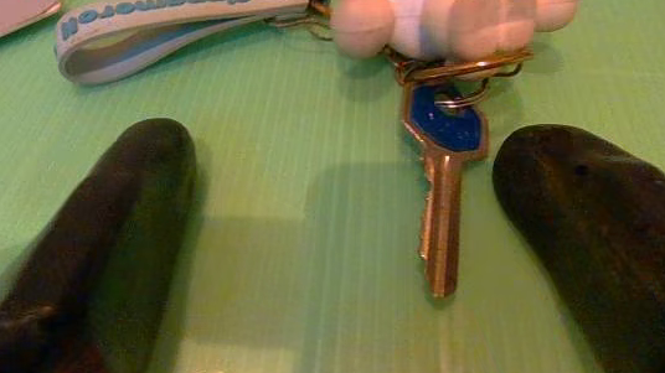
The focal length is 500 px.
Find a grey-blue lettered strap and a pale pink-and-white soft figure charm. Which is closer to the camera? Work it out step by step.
Grey-blue lettered strap: pixel (166, 15), depth ≈ 11.6 cm
Pale pink-and-white soft figure charm: pixel (452, 10), depth ≈ 9.5 cm
Comparison: 9.5 < 11.6
Closer: pale pink-and-white soft figure charm
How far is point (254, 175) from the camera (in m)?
0.105
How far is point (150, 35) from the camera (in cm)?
12.1
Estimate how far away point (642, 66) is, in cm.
11.8
